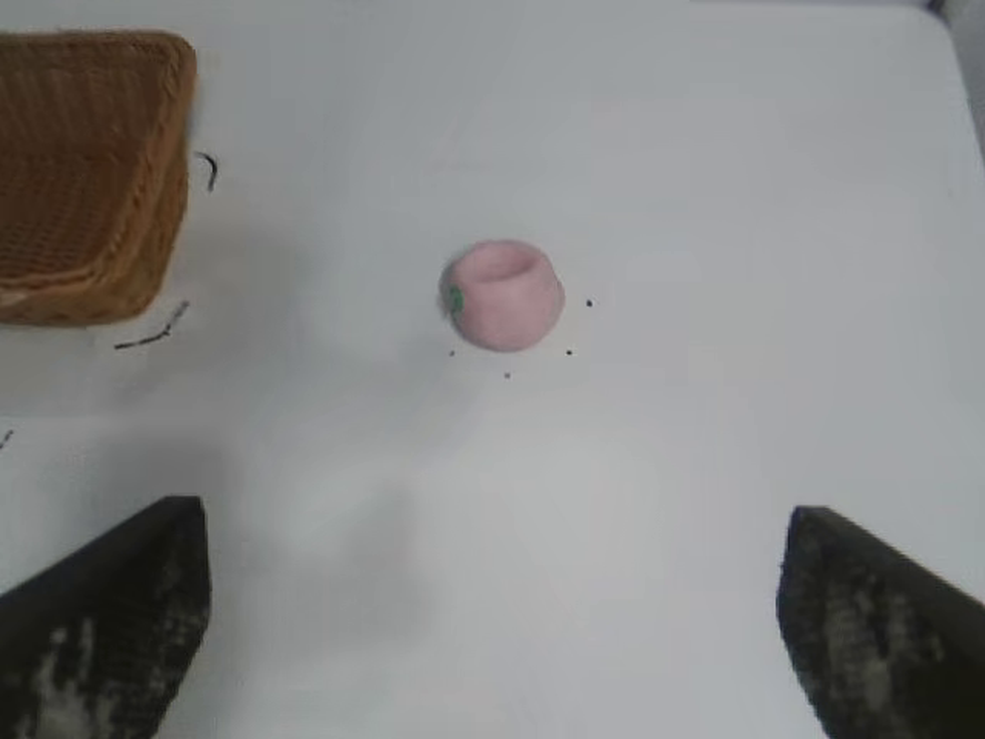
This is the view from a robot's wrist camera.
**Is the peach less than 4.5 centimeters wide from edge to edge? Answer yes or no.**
No

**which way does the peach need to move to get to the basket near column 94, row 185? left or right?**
Left

